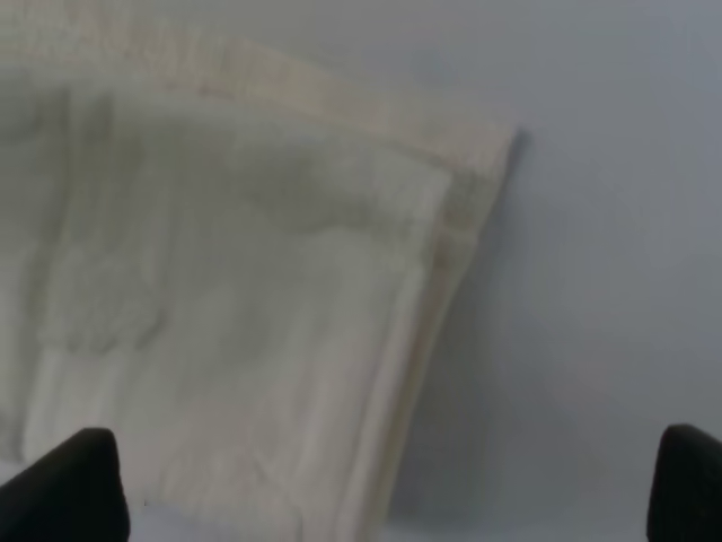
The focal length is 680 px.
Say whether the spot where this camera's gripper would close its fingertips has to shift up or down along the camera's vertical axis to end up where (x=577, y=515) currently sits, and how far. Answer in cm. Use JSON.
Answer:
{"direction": "down", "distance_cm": 3.7}

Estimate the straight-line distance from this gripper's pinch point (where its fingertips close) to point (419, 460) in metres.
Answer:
0.083

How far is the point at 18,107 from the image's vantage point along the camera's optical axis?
0.198 meters

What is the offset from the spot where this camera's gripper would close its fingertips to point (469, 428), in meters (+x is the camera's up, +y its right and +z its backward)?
(-0.013, 0.027, -0.076)

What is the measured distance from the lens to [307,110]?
19.2 cm

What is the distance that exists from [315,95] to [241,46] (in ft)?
0.081

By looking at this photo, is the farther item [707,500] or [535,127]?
[535,127]

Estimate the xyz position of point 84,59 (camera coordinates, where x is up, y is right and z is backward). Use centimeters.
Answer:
(6.2, -7.9, -19.8)

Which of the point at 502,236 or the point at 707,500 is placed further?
the point at 502,236

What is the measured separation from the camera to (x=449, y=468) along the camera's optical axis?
0.649 ft

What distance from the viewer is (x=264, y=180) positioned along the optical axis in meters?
0.194

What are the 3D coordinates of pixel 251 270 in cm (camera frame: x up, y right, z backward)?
(0.2, -3.1, -19.6)

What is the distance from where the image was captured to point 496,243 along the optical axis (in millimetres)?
189

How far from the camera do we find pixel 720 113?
17.8 cm

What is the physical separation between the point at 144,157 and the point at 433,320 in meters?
0.096

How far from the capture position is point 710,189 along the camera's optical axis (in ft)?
0.591

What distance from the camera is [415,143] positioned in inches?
7.42

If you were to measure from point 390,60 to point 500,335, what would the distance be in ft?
0.269

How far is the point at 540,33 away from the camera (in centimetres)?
18.2

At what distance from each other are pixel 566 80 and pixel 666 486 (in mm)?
111

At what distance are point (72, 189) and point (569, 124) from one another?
14.2 cm

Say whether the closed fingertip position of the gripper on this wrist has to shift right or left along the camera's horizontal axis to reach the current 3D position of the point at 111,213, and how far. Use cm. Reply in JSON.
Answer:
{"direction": "left", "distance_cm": 7.7}

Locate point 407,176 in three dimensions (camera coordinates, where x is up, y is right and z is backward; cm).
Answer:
(2.7, 1.3, -18.6)

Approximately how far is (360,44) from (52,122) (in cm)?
9.2
